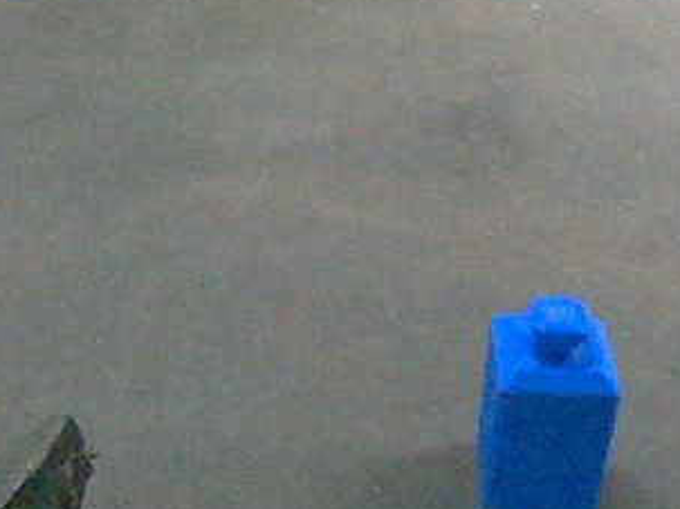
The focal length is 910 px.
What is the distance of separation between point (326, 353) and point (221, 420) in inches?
2.67

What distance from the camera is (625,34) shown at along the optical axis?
3.104ft

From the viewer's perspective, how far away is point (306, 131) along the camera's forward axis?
701 millimetres

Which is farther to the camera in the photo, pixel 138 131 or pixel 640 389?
pixel 138 131

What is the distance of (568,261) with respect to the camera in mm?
535

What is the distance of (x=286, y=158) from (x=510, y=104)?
215mm

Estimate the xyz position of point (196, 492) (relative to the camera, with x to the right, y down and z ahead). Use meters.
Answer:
(-0.059, 0.098, 0.378)

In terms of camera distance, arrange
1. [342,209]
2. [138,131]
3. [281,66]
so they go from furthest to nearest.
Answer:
[281,66] > [138,131] > [342,209]

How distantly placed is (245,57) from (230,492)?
0.552 meters

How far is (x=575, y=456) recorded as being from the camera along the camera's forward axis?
33.8 centimetres

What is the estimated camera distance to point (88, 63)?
32.71 inches

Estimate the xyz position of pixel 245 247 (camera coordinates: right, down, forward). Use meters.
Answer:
(-0.055, -0.004, 0.547)

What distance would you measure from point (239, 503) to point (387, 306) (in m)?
0.156

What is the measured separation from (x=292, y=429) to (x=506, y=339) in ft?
0.380

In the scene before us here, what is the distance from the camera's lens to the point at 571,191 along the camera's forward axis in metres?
0.616

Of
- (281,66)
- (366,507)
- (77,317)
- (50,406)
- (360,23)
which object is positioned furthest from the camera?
(360,23)

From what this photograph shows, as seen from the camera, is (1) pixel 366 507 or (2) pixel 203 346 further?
(2) pixel 203 346

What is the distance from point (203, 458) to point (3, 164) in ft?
1.120

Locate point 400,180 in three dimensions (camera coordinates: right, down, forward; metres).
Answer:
(0.042, -0.051, 0.627)

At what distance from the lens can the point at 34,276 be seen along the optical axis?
0.520m

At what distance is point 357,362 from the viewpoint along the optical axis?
1.471 feet

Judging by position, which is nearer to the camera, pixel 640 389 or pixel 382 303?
pixel 640 389

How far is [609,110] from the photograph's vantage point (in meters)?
0.754
